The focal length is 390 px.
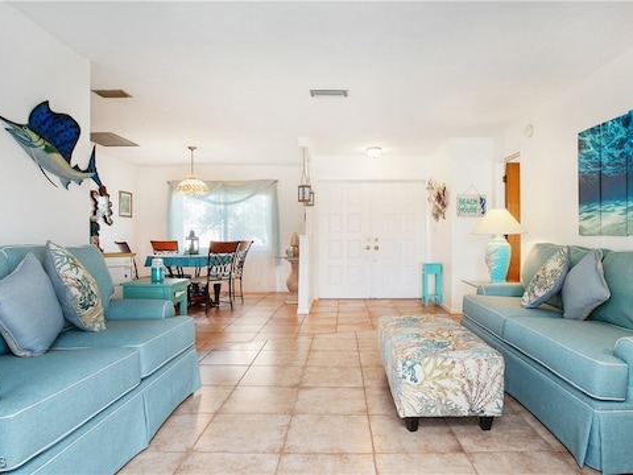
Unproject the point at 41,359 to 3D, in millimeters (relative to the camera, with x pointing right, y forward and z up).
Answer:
(-1171, 1790, -524)

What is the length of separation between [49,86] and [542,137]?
4155 mm

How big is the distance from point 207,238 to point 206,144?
6.71 ft

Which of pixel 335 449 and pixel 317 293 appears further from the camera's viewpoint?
pixel 317 293

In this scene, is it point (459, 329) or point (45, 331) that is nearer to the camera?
point (45, 331)

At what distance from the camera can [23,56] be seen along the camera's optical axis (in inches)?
101

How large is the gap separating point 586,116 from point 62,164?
403 cm

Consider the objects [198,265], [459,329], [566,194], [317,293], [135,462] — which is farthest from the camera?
[317,293]

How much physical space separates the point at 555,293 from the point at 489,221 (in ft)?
4.80

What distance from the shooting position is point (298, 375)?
2967 mm

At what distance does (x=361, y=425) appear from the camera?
2.16 meters

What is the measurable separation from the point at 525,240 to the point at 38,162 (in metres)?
4.38

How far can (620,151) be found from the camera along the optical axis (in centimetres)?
265

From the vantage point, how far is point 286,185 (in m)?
7.20

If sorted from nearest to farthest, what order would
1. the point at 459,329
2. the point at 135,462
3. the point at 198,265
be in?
the point at 135,462 → the point at 459,329 → the point at 198,265

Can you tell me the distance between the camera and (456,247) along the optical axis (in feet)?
16.5

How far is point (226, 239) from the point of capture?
721 cm

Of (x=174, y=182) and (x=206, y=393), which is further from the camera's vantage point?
(x=174, y=182)

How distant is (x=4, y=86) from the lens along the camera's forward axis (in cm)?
244

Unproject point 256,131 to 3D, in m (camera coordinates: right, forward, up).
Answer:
(-0.73, 4.95, 1.32)

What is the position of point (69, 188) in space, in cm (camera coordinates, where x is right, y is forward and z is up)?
(-178, 301, 36)

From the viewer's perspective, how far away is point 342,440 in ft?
6.60

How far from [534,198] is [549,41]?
5.96ft
